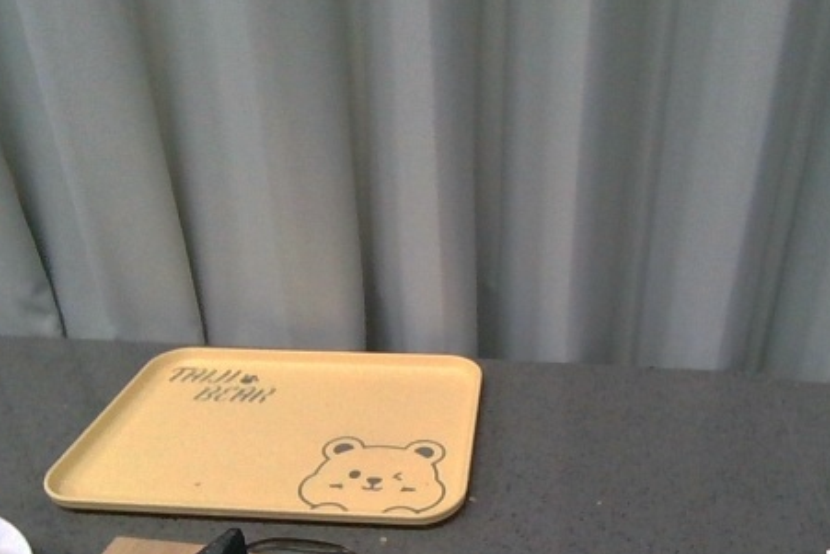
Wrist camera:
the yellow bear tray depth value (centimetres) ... 59.8
